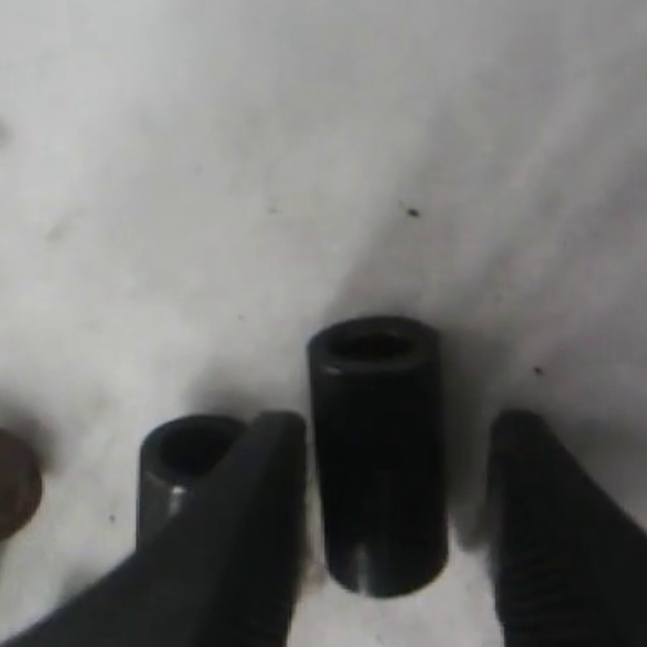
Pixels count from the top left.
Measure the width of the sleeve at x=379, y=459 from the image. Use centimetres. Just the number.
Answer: 1.8
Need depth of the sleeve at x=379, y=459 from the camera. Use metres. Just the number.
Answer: 0.113
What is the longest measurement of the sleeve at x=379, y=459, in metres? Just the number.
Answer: 0.038
